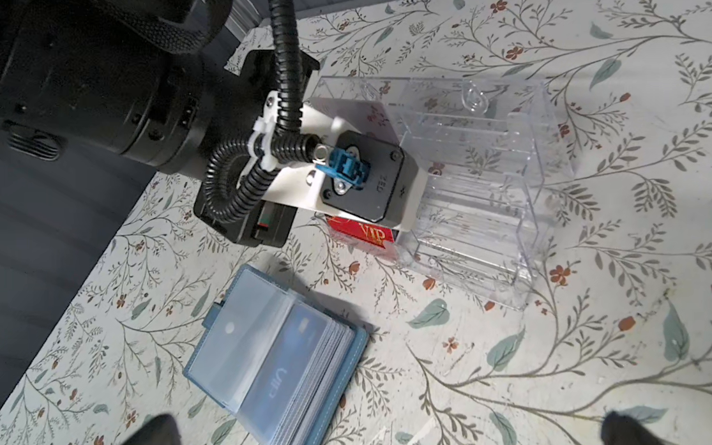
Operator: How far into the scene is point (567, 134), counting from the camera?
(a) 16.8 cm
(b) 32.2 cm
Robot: (b)
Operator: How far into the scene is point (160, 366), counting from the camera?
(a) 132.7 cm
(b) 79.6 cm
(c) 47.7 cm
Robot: (c)
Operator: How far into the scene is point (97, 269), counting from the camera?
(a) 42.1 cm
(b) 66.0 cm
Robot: (b)
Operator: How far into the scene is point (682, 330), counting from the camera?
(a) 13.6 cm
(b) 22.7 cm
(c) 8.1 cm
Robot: (b)
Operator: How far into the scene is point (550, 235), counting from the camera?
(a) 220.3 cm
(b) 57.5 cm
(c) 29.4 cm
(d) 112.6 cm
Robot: (c)
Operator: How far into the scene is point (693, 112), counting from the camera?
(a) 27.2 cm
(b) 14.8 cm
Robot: (a)
